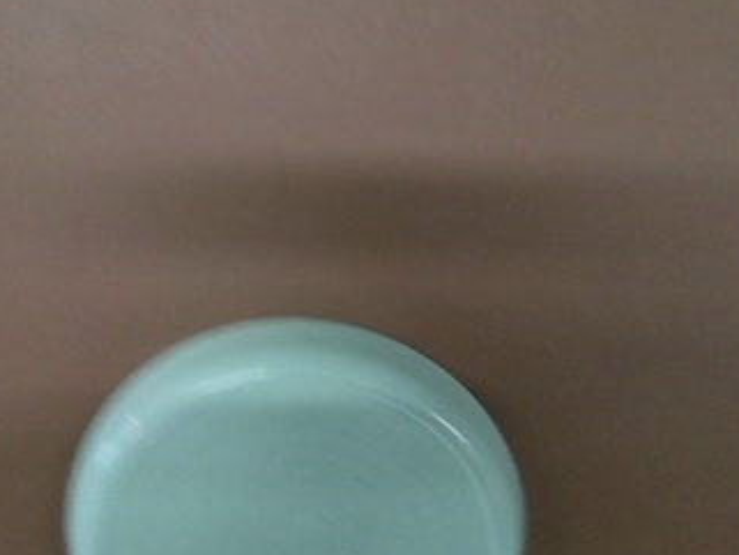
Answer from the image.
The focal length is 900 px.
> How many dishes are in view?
There is one dish in view.
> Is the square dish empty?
The dish isn't square; it's round, and nothing can be seen in it.
> how far away is the surface at (x=544, y=37) from the camera in this shot
Reply in plain English.
The camera sees the surface at (x=544, y=37) at a depth of 12.7 inches.
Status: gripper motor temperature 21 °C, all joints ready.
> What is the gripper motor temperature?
21 °C
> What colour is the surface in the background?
Dull pinkish brown
> depth of the green plate seen at (x=293, y=553)
Reply in plain English.
The photo places the green plate seen at (x=293, y=553) at a depth of 13.7 inches.
